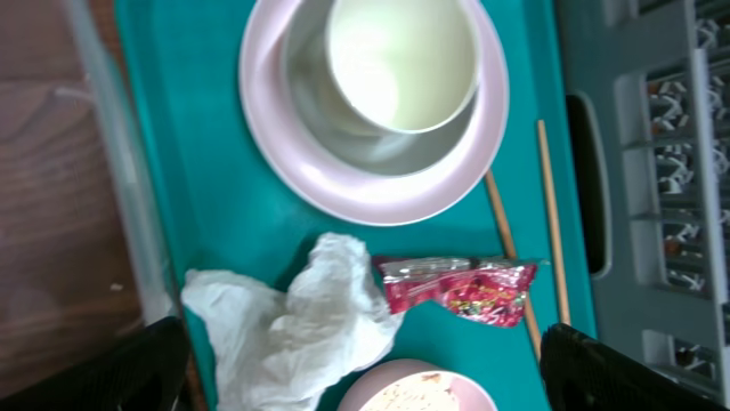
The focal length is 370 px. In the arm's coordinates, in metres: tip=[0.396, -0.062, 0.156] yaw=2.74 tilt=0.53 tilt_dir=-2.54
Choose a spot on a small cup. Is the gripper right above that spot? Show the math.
Small cup: pixel (399, 50)
Where the gripper would land: (292, 250)
Error right in the picture ≈ 0.038 m
Error up in the picture ≈ 0.104 m
Picture right, in the arm's axes = (cos(yaw), sin(yaw)) = (cos(2.74), sin(2.74)) = (-0.920, 0.391)
Picture up, in the arm's axes = (-sin(yaw), cos(yaw)) = (-0.391, -0.920)
Move = error right × picture right + error up × picture up = 0.038 × (-0.920, 0.391) + 0.104 × (-0.391, -0.920) = (-0.076, -0.081) m
Goal = tip + move = (0.396, -0.062) + (-0.076, -0.081) = (0.320, -0.143) m
Distance to move = √((-0.076)² + (-0.081)²) = 0.111 m
Lined up (within 0.02 m)? 0.111 ≥ 0.02, so no
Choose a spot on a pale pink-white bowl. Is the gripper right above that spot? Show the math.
Pale pink-white bowl: pixel (391, 371)
Where the gripper would land: (292, 250)
Error right in the picture ≈ 0.066 m
Error up in the picture ≈ -0.085 m
Picture right, in the arm's axes = (cos(yaw), sin(yaw)) = (cos(2.74), sin(2.74)) = (-0.920, 0.391)
Picture up, in the arm's axes = (-sin(yaw), cos(yaw)) = (-0.391, -0.920)
Move = error right × picture right + error up × picture up = 0.066 × (-0.920, 0.391) + (-0.085) × (-0.391, -0.920) = (-0.027, 0.104) m
Goal = tip + move = (0.396, -0.062) + (-0.027, 0.104) = (0.369, 0.042) m
Distance to move = √((-0.027)² + 0.104²) = 0.107 m
Lined up (within 0.02 m)? 0.107 ≥ 0.02, so no
